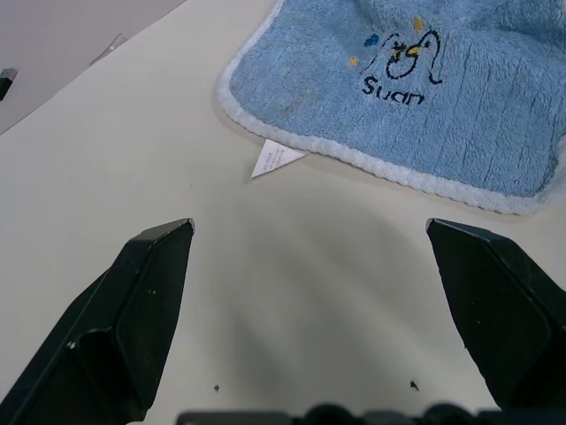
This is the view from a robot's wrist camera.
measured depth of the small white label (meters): 0.204
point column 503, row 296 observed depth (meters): 0.070
